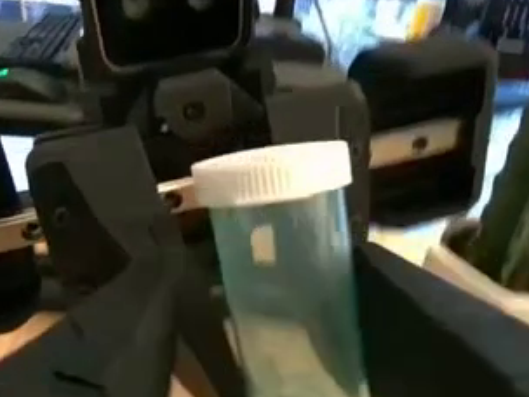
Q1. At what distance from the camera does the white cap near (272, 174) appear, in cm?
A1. 8.7 cm.

